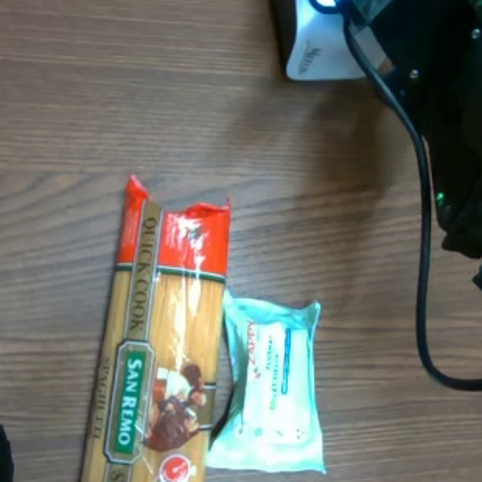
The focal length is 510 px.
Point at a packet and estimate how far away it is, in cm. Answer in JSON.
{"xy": [268, 440], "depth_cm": 35.6}
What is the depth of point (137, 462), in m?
0.331
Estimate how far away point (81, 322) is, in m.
0.369
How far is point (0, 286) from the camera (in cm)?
35.9
